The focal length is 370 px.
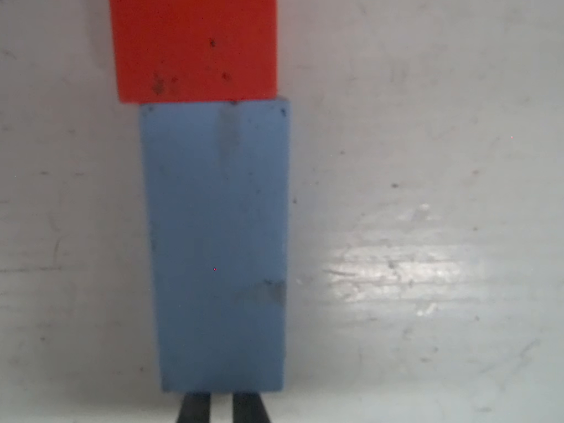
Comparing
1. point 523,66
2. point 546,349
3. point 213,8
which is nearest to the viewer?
point 213,8

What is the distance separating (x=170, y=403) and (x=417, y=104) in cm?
9.5

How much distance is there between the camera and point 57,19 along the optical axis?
0.069 meters

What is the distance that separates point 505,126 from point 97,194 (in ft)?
0.302

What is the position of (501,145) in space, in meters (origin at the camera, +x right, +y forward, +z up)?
(0.047, 0.090, 0.014)

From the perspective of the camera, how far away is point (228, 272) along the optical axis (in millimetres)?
78

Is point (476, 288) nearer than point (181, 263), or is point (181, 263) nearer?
point (181, 263)

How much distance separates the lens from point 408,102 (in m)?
0.085

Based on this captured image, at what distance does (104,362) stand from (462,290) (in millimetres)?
93

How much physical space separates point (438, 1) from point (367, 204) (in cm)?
4.1

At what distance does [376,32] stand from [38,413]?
12.6 cm

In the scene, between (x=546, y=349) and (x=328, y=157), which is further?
(x=546, y=349)

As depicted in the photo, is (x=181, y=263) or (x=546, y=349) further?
(x=546, y=349)

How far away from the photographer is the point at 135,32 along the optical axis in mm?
62

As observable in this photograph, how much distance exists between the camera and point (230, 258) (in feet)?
0.252

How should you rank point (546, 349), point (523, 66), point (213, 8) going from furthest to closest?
point (546, 349), point (523, 66), point (213, 8)

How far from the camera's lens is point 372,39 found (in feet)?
0.261

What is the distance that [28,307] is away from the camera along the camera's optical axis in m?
0.089

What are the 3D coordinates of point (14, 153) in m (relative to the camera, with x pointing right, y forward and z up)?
(-0.062, 0.076, 0.012)

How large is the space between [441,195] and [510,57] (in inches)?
1.17

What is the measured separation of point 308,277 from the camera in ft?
0.315

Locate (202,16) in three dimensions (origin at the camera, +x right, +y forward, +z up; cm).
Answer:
(-1.4, 6.3, 3.3)

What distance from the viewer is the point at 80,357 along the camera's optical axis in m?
0.095
